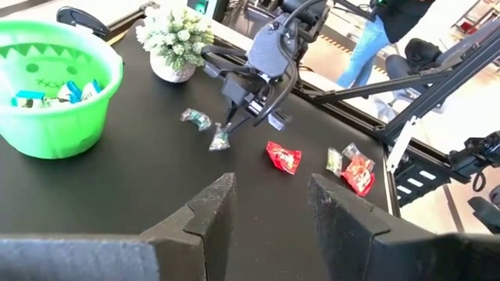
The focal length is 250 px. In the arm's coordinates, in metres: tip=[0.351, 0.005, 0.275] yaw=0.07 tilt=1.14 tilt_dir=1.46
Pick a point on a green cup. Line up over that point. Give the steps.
Green cup: pixel (46, 85)
Going straight down, the gripper lands: below the image
Offset right in the image ≈ -0.253 m
Offset up in the image ≈ 0.259 m
Image right, in the arm's axes = (cos(yaw), sin(yaw)) = (cos(0.07), sin(0.07)) = (0.998, 0.070)
Image up, in the arm's axes = (-sin(yaw), cos(yaw)) = (-0.070, 0.998)
Move = offset right × image right + offset up × image up = -0.253 × (0.998, 0.070) + 0.259 × (-0.070, 0.998) = (-0.271, 0.241) m
New position = tip + move = (0.351, 0.005) + (-0.271, 0.241) = (0.080, 0.246) m
Length of the move = √((-0.271)² + 0.241²) = 0.363 m
Lined up to begin with (within 0.02 m)? 0.363 ≥ 0.02, so no
